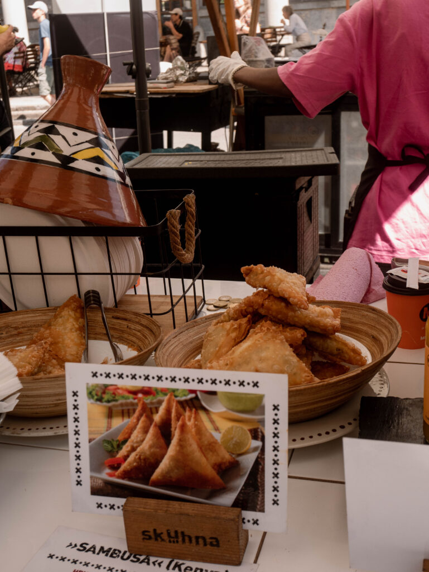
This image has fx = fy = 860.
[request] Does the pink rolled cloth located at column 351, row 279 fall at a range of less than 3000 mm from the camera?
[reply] yes
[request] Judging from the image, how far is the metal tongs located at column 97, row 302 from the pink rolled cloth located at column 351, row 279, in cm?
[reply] 40.1 cm
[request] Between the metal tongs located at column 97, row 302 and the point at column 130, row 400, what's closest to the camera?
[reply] the point at column 130, row 400
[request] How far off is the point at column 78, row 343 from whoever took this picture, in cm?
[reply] 104.1 cm
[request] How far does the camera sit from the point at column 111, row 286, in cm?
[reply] 116.1 cm
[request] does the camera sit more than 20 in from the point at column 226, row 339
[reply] yes
